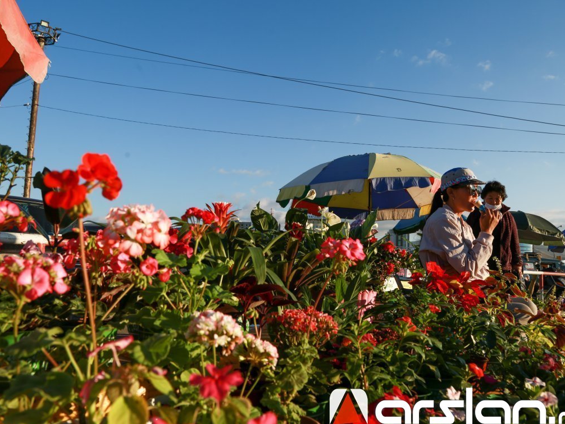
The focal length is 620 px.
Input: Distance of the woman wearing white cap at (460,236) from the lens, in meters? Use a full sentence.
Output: Measured from the camera, the woman wearing white cap at (460,236) is 3.460m away.
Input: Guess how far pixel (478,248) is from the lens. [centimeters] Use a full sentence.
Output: Seen from the camera, pixel (478,248) lies at a depth of 340.6cm.
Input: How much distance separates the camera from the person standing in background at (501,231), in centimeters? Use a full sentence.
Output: From the viewpoint of this photo, the person standing in background at (501,231) is 471.3cm away.
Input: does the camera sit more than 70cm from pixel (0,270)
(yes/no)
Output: yes
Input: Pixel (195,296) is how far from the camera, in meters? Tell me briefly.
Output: The depth of pixel (195,296) is 2.093m.
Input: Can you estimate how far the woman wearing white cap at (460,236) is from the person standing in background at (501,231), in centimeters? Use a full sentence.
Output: As the crow flies, the person standing in background at (501,231) to the woman wearing white cap at (460,236) is 141.3cm.
